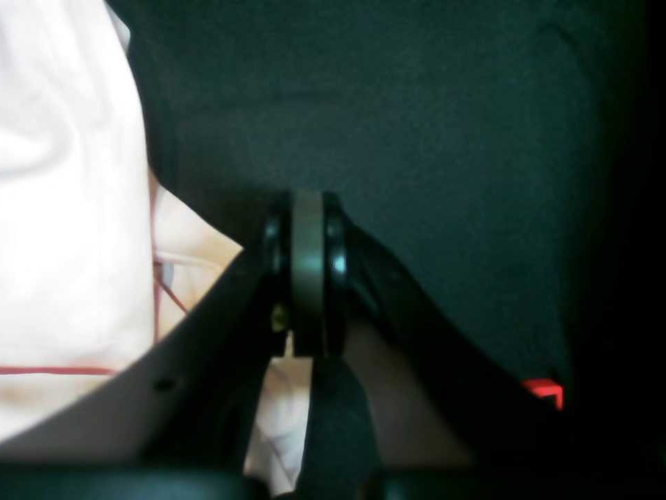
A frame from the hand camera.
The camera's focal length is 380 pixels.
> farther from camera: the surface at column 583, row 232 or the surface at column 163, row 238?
The surface at column 583, row 232
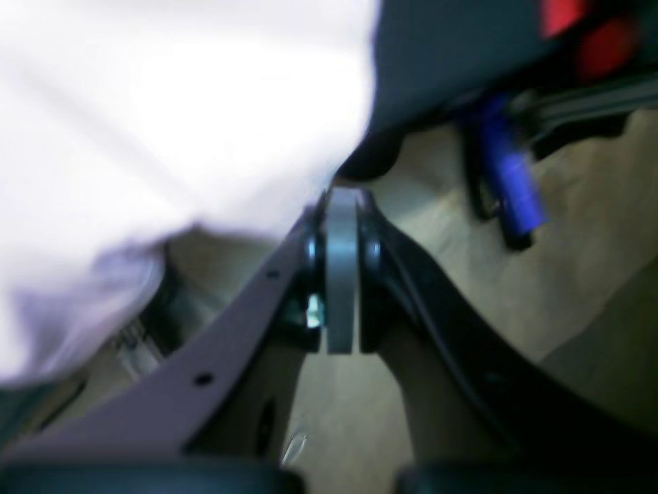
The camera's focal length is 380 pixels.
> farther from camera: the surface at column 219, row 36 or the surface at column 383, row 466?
The surface at column 383, row 466
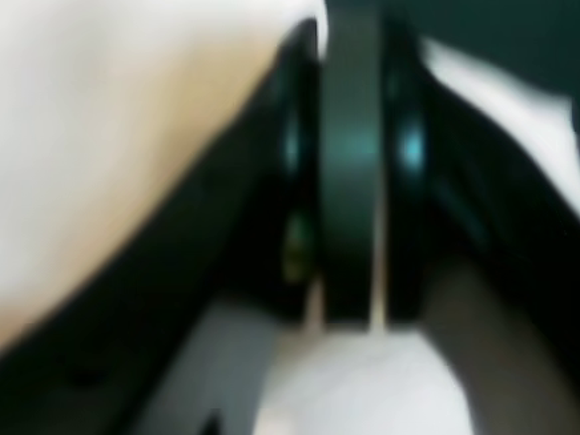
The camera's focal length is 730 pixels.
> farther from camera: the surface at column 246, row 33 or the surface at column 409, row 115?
The surface at column 246, row 33
